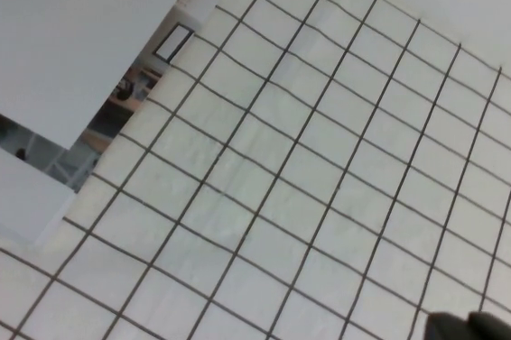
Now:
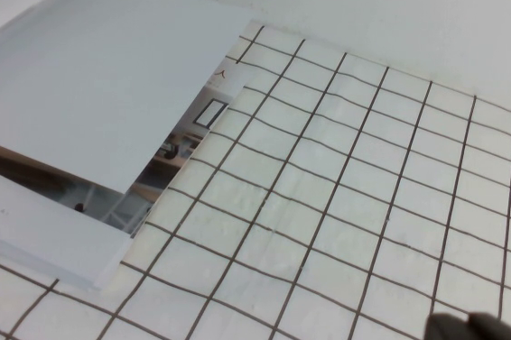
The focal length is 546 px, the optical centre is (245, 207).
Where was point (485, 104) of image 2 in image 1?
[467, 56]
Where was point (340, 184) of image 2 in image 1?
[299, 143]
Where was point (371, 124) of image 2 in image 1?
[344, 70]
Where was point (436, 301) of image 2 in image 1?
[366, 279]
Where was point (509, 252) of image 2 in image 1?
[447, 231]
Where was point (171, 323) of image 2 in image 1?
[109, 289]
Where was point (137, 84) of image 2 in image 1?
[94, 2]
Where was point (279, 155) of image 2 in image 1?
[241, 102]
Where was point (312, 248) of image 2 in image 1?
[259, 215]
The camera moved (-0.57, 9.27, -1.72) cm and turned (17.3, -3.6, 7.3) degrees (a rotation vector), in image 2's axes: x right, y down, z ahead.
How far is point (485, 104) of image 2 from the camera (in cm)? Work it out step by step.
Match in image 1: (467, 56)
Lens distortion: small
With the camera's turn undone = (467, 56) rotated by (-17.3, 3.6, -7.3) degrees = (487, 194)
Parallax in y = 194 − 104 = 90 px
Pixels from centre = 194 − 207 = -13 px
Depth = (focal length × move down − pixels from centre × move ahead) ÷ parallax = (546 × 9.27 − (-13) × (-1.72)) ÷ 90 = (5061.42 − 22.36) ÷ 90 = 5039.06 ÷ 90 = 56.0 cm
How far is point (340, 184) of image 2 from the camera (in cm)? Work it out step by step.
Match in image 1: (299, 143)
Lens distortion: small
With the camera's turn undone = (299, 143) rotated by (-17.3, 3.6, -7.3) degrees = (337, 300)
Parallax in y = 300 − 184 = 116 px
Pixels from centre = 300 − 207 = 93 px
Depth = (focal length × move down − pixels from centre × move ahead) ÷ parallax = (546 × 9.27 − 93 × (-1.72)) ÷ 116 = (5061.42 − (-159.96)) ÷ 116 = 5221.38 ÷ 116 = 45.0 cm
